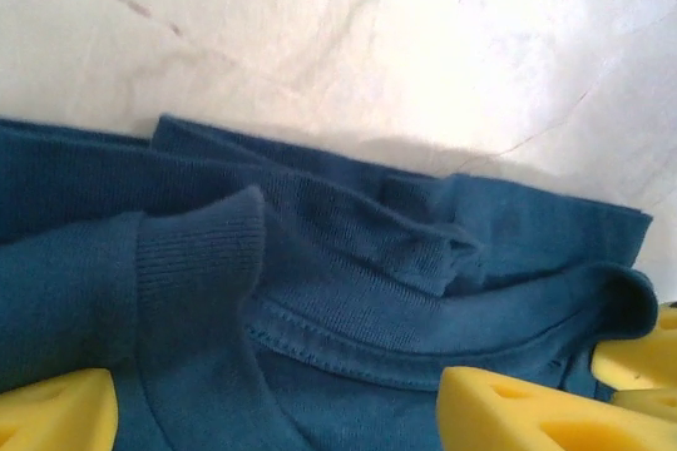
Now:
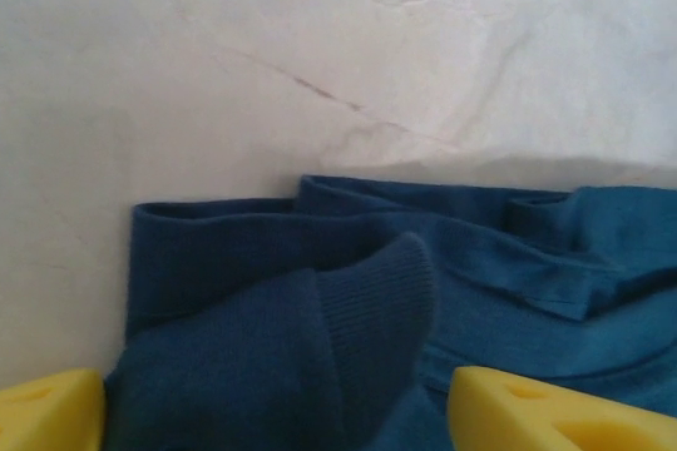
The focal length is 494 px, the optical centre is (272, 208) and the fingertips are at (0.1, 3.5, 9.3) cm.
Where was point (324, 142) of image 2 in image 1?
[136, 62]
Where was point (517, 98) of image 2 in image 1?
[367, 52]
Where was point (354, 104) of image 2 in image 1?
[174, 27]
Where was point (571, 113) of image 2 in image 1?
[425, 76]
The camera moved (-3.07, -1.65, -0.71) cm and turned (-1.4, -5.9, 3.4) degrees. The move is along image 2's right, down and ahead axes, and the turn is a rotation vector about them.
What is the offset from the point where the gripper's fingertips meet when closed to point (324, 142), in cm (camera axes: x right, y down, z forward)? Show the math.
Match in image 1: (136, 62)
Lens distortion: small
Without the rotation = (136, 62) rotated by (1.4, 5.9, -3.4) degrees = (180, 59)
Shift in x = 180 - 324 = -144 px
Pixels from centre = 180 - 272 = -92 px
Depth = (focal length × move right - pixels from centre × move ahead) / shift = (494 × (-3.07) - (-92) × (-0.71)) / (-144) = (-1516.58 - 65.32) / (-144) = -1581.9 / (-144) = 11.0 cm
Right of the camera = (x - centre x) × depth / focal length = (324 - 272) × 11.0 / 494 = 1.2 cm
Down from the camera = (y - centre y) × depth / focal length = (142 - 208) × 11.0 / 494 = -1.5 cm
From the fingertips = (right, down, depth) - fingertips = (1.2, -1.5, 11.0) - (0.1, 3.5, 9.3) = (1.1, -5.0, 1.7) cm
Between the fingers? no
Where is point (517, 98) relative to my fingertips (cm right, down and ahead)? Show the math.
Match in image 1: (367, 52)
Lens distortion: small
Without the rotation = (367, 52) rotated by (1.4, 5.9, -3.4) degrees = (412, 27)
Shift in x = 412 - 517 = -105 px
Pixels from centre = 412 - 272 = 140 px
Depth = (focal length × move right - pixels from centre × move ahead) / shift = (494 × (-3.07) - 140 × (-0.71)) / (-105) = (-1516.58 - (-99.4)) / (-105) = -1417.18 / (-105) = 13.5 cm
Right of the camera = (x - centre x) × depth / focal length = (517 - 272) × 13.5 / 494 = 6.7 cm
Down from the camera = (y - centre y) × depth / focal length = (98 - 208) × 13.5 / 494 = -3.0 cm
From the fingertips = (right, down, depth) - fingertips = (6.7, -3.0, 13.5) - (0.1, 3.5, 9.3) = (6.6, -6.5, 4.2) cm
Between the fingers? no
